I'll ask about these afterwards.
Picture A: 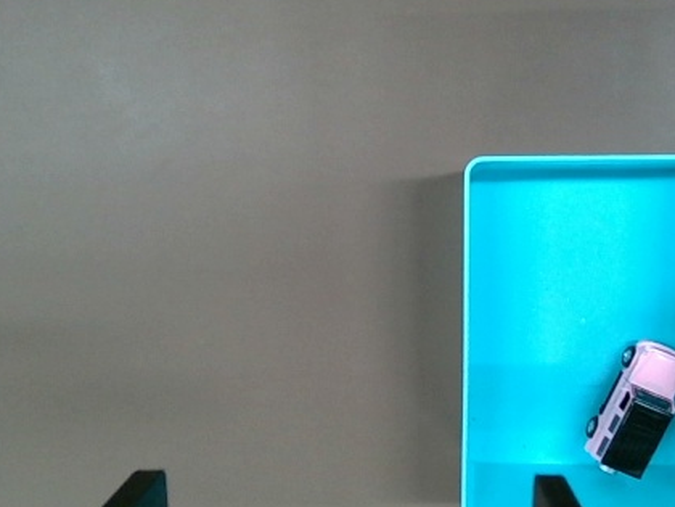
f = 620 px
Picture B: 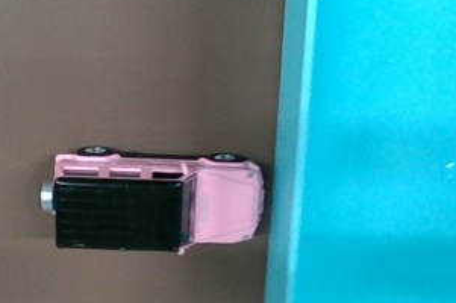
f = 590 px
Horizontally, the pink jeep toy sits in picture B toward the left.
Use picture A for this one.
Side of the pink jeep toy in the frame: right.
